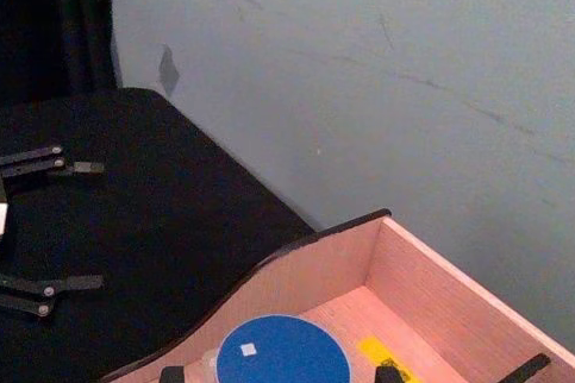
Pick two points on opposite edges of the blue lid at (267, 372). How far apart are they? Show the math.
Real size ~ 5.1 cm
Edges: (217, 372), (349, 372)
Apparent size = 349 - 217 = 132 px
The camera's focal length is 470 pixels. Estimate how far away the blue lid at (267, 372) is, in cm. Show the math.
Distance from the camera = focal length * real size / apparent size = 470 * 5.1 / 132 = 18.2 cm
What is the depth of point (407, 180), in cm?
36.7
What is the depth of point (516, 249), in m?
0.307
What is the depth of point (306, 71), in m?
0.427
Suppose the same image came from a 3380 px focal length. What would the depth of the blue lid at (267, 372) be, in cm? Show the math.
Distance from the camera = focal length * real size / apparent size = 3380 * 5.1 / 132 = 130.6 cm
